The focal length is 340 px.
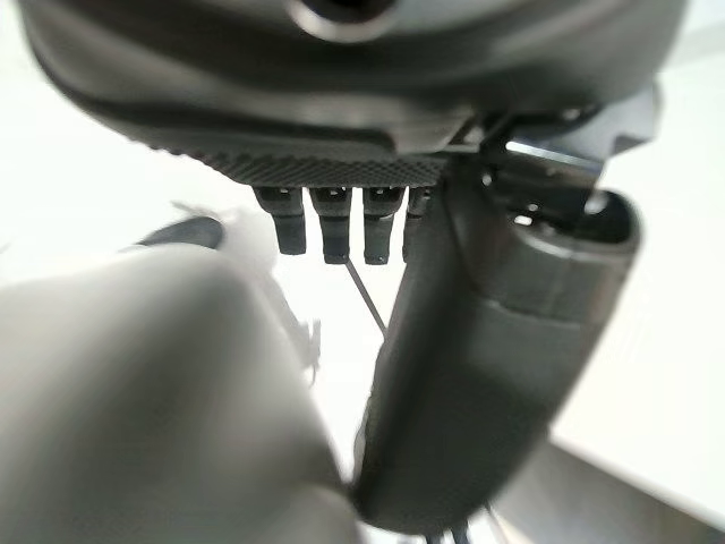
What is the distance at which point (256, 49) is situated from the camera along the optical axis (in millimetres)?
43

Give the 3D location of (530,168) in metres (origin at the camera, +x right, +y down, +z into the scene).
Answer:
(0.023, -0.018, 0.053)

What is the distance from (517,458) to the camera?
68mm

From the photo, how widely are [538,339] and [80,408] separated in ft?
0.43

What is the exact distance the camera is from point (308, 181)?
0.257 feet

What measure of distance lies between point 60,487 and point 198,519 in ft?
0.11

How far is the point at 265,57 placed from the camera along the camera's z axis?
44 millimetres

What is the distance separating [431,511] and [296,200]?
0.343ft

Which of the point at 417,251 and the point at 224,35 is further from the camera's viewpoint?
the point at 417,251

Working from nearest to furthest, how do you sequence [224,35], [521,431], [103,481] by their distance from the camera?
[224,35]
[521,431]
[103,481]

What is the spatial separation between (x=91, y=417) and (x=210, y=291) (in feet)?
0.23

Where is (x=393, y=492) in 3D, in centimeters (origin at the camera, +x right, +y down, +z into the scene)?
(0.4, 4.9, 8.2)

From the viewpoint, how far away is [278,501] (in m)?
0.11

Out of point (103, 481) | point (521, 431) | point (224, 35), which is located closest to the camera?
point (224, 35)

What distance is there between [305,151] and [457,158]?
0.03 m

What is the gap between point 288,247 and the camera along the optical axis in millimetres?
157

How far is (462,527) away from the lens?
84 millimetres

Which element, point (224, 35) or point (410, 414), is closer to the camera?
point (224, 35)

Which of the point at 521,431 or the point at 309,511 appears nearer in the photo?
the point at 521,431

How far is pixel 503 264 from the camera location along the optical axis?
0.05m

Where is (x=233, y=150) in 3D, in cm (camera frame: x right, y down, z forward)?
(-2.6, -2.5, 6.3)

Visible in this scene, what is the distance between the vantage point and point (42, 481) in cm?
8.2

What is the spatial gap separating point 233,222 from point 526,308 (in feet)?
1.92
